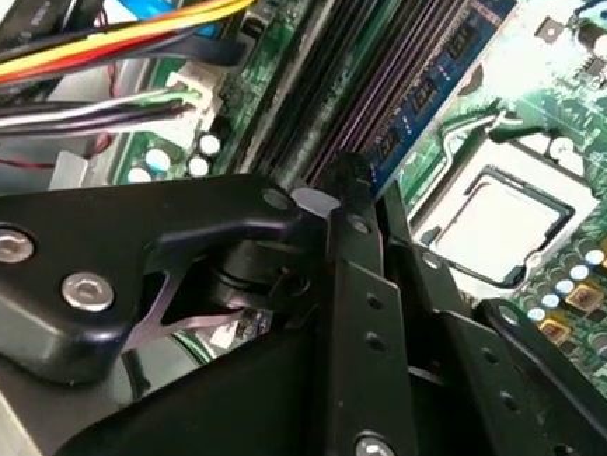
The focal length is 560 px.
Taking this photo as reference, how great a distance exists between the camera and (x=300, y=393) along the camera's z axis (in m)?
0.08

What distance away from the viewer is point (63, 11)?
0.364ft

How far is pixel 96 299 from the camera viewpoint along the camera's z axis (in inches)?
2.91

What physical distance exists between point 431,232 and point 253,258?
0.09 m

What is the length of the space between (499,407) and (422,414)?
12 mm

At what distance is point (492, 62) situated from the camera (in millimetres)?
158

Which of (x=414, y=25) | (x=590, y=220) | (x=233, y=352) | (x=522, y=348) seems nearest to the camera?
(x=233, y=352)

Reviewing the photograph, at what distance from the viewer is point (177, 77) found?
144 millimetres

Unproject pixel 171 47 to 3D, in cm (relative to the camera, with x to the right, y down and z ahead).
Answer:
(-2.9, -3.9, 12.1)

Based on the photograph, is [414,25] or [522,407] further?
[414,25]

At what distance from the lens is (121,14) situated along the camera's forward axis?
4.88 inches

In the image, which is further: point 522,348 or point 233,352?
point 522,348

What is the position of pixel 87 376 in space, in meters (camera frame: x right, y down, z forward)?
(-0.028, 0.020, 0.074)

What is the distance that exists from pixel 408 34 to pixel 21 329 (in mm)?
124

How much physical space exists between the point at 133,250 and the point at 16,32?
2.35 inches

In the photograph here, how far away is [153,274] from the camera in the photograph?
0.10m

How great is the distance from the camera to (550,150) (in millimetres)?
167
